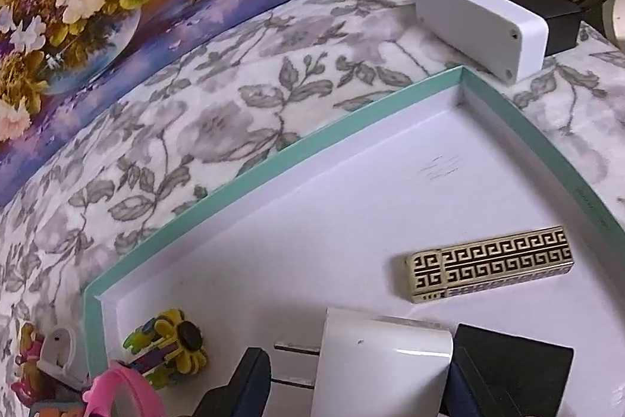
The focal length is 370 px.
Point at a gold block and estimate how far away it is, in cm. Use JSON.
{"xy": [441, 272], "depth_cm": 16.2}
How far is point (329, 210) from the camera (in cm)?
20.8
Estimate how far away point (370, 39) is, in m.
0.262
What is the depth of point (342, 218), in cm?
20.4
